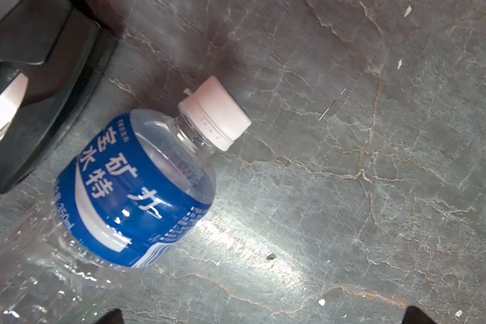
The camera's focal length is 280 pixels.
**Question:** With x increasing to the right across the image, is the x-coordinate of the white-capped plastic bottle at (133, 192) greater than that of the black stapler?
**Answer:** Yes.

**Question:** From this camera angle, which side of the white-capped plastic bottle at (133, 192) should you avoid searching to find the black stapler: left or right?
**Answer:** Right.

